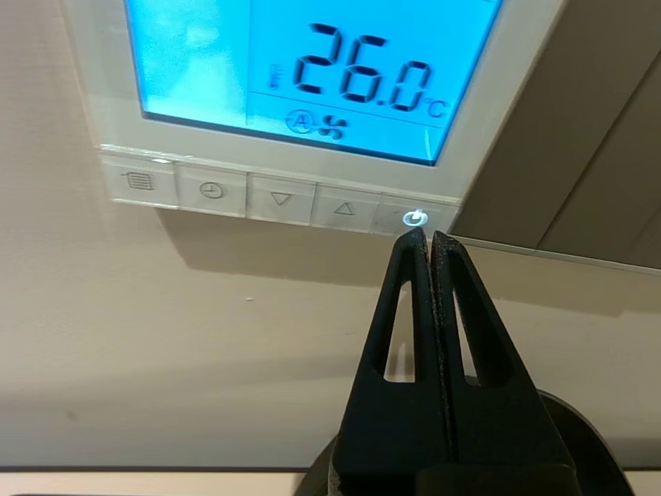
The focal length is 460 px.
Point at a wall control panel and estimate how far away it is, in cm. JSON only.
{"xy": [481, 126], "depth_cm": 10.2}
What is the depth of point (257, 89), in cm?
9.1
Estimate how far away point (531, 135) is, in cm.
10.7
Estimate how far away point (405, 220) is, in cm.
12.0
